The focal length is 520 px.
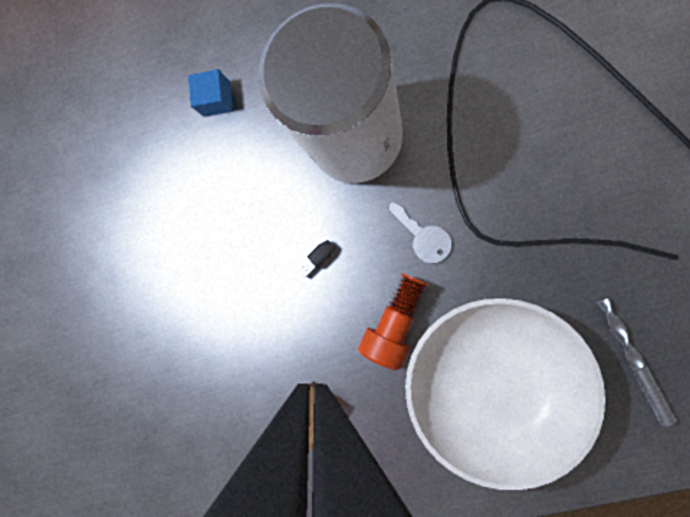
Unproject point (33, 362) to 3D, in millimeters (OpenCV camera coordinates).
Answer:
(-249, 83, 399)

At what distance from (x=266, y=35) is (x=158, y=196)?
0.479 ft

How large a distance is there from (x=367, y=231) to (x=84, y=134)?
24.2 cm

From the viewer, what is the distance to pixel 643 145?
340 mm

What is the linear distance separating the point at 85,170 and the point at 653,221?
1.335 feet

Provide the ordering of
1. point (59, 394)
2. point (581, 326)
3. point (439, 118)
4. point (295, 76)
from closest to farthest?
point (295, 76), point (581, 326), point (439, 118), point (59, 394)

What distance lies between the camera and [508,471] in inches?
12.55

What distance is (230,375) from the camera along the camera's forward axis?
1.222 ft

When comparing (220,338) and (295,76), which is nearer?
(295,76)

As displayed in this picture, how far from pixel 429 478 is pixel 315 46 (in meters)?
0.275

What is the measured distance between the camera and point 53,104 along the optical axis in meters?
0.410

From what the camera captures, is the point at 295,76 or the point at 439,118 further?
the point at 439,118

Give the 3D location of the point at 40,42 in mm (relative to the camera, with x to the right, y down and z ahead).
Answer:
(-253, -180, 416)

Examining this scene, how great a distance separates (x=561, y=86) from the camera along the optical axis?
35.0 centimetres

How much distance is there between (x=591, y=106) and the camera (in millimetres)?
346

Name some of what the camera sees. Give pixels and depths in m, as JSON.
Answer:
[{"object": "bowl", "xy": [505, 394], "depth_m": 0.339}, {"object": "cube", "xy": [210, 92], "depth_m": 0.363}, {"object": "plug", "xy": [316, 257], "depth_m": 0.356}, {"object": "bolt", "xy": [393, 328], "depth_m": 0.332}, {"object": "can", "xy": [334, 91], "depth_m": 0.247}, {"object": "key", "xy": [424, 237], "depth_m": 0.354}]

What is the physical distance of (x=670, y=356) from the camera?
1.083 ft

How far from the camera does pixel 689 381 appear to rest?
32.8 centimetres
